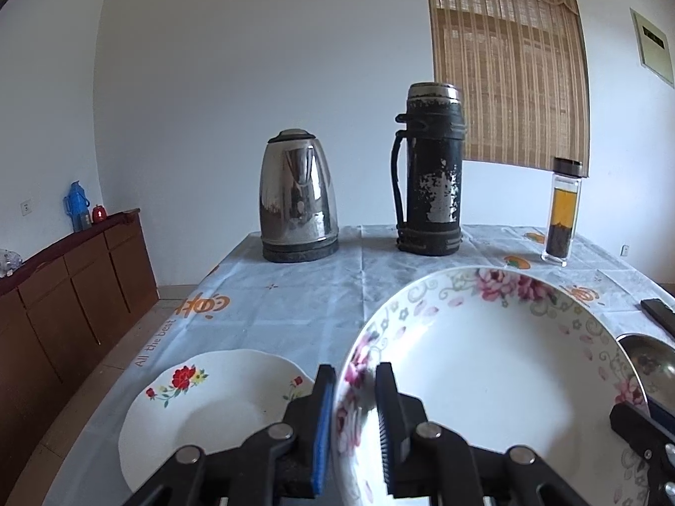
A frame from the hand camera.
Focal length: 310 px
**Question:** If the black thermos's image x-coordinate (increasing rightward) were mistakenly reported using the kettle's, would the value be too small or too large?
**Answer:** Too small.

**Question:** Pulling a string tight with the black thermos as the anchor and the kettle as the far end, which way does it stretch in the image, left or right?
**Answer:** Left.

